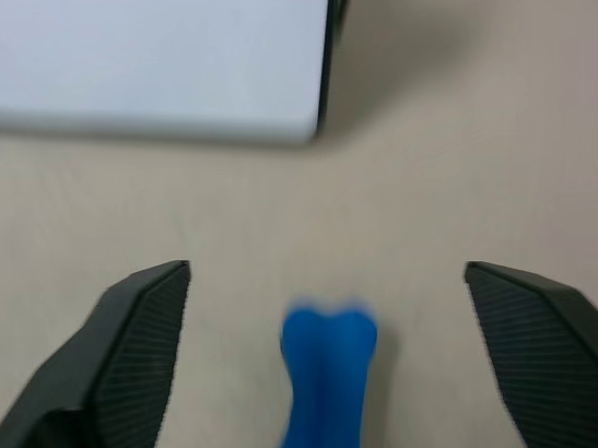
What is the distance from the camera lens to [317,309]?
0.175 m

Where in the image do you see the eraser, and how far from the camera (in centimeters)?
(328,388), 15.6 centimeters

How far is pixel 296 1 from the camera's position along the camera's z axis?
18.5 cm

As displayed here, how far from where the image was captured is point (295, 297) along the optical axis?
182 millimetres

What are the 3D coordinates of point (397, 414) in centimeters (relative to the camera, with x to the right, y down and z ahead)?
(3.5, 6.9, 15.6)

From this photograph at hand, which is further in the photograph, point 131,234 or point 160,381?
point 131,234

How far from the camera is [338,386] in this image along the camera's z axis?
15.6cm

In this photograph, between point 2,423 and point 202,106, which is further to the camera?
point 202,106

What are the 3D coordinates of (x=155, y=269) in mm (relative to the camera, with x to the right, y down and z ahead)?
(-31, 10, 90)

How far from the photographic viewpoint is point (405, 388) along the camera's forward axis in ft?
0.527

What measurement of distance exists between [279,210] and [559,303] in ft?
0.472

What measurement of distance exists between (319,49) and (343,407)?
0.151 m

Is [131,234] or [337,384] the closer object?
[337,384]

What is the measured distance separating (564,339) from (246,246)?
0.141 metres

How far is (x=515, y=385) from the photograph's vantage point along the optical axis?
83 mm

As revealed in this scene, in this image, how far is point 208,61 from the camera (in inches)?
7.63

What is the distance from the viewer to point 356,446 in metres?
0.145

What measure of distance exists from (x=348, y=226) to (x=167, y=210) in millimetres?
85
